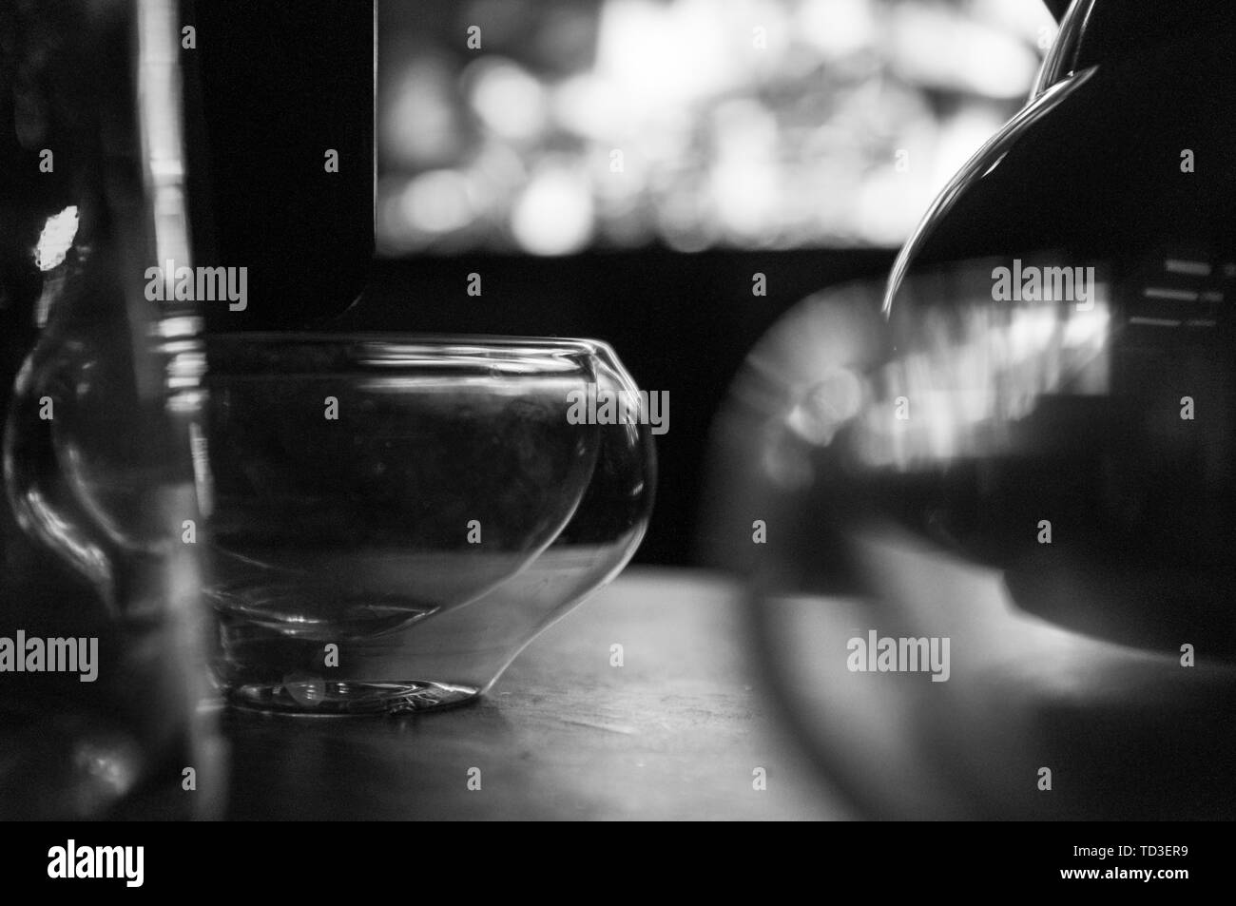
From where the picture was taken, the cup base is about 10.3 in away.
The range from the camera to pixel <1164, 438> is 9.2 in.
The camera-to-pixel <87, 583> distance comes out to 10.5 in.
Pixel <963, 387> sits 9.5 in from the camera.
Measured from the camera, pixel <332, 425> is 9.7 in away.
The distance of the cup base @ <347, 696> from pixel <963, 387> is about 3.6 in.
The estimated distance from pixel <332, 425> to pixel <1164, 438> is 4.1 in.
